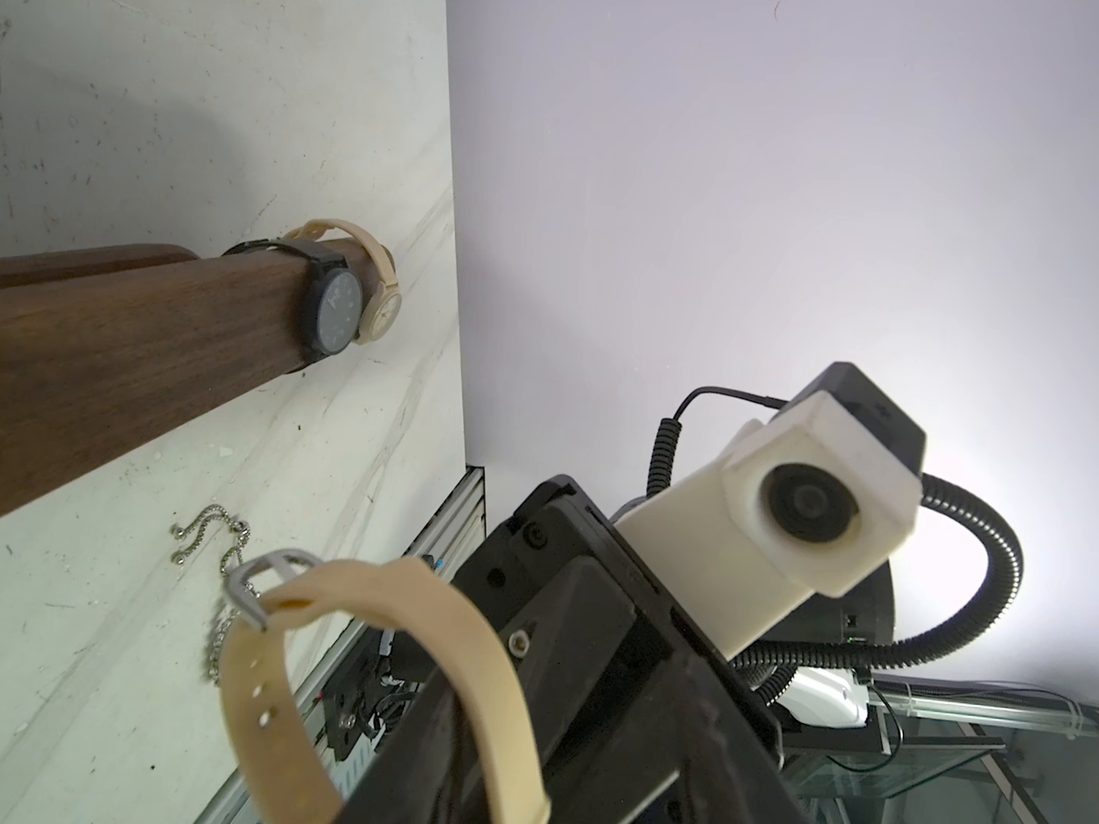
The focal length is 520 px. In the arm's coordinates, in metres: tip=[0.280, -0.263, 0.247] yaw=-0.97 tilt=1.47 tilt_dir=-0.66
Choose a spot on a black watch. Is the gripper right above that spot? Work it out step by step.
Black watch: at (330, 310)
Going straight down, the gripper lands at: (255, 662)
Gap right in the image ≈ 0.149 m
Gap up in the image ≈ 0.060 m
Image right, in the arm's axes = (cos(yaw), sin(yaw)) = (cos(-0.97), sin(-0.97)) = (0.565, -0.825)
Image up, in the arm's axes = (-sin(yaw), cos(yaw)) = (0.825, 0.565)
Move = gap right * image right + gap up * image up = 0.149 * (0.565, -0.825) + 0.060 * (0.825, 0.565) = (0.134, -0.089) m
Goal = tip + move = (0.280, -0.263) + (0.134, -0.089) = (0.414, -0.352) m
Length of the move = sqrt(0.134^2 + (-0.089)^2) = 0.161 m
Lined up (within 0.02 m)? 0.161 >= 0.02, so no
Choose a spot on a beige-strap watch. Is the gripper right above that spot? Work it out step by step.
Beige-strap watch: at (254, 729)
Going straight down, the gripper lands at: (255, 662)
Gap right in the image ≈ -0.002 m
Gap up in the image ≈ -0.012 m
Image right, in the arm's axes = (cos(yaw), sin(yaw)) = (cos(-0.97), sin(-0.97)) = (0.565, -0.825)
Image up, in the arm's axes = (-sin(yaw), cos(yaw)) = (0.825, 0.565)
Move = gap right * image right + gap up * image up = -0.002 * (0.565, -0.825) + (-0.012) * (0.825, 0.565) = (-0.011, -0.005) m
Goal = tip + move = (0.280, -0.263) + (-0.011, -0.005) = (0.269, -0.268) m
Length of the move = sqrt((-0.011)^2 + (-0.005)^2) = 0.012 m
Lined up (within 0.02 m)? 0.012 < 0.02, so yes
